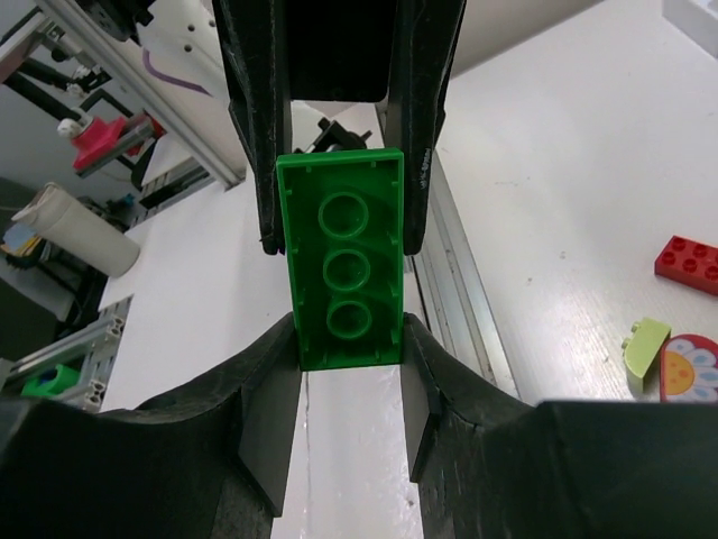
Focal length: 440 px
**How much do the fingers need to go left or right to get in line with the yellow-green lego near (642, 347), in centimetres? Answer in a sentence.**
The off-center distance of the yellow-green lego near (642, 347) from the gripper centerline is 20.9 centimetres to the right.

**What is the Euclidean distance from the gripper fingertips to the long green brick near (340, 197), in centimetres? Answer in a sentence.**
The distance from the fingertips to the long green brick near (340, 197) is 5.1 centimetres.

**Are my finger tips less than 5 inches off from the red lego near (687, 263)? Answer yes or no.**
No.

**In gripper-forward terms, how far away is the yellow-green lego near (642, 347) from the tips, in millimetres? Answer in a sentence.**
Moving straight along its axis, the tool tip reaches the level of the yellow-green lego near (642, 347) after 83 millimetres.

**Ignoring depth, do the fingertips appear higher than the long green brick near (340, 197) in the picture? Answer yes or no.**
No.

